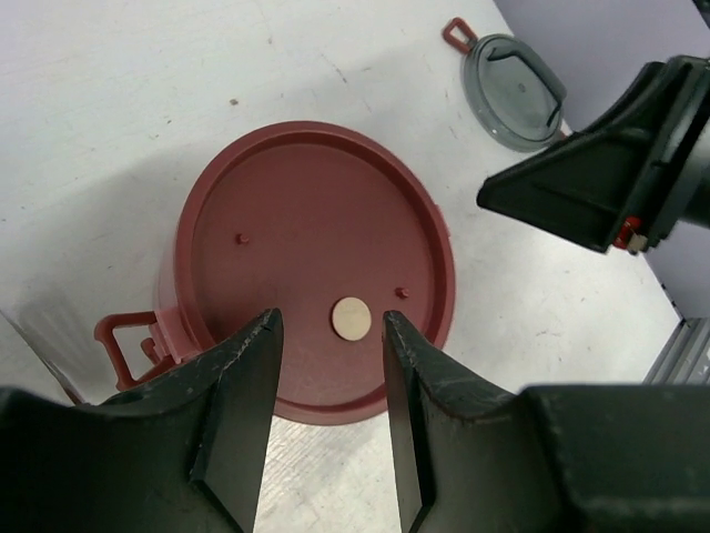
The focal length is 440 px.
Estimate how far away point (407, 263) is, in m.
0.24
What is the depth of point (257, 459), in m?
0.11
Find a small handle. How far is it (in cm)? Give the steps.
Position in the image: (464, 47)
Edges: (448, 24), (472, 48)
Apparent size = sqrt((472 - 448)^2 + (48 - 24)^2) = 34 px
Actual size: about 3.8 cm
Depth = focal length * actual size / apparent size = 440 * 3.8 / 34 = 49.2 cm
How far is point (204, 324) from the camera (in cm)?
17.2
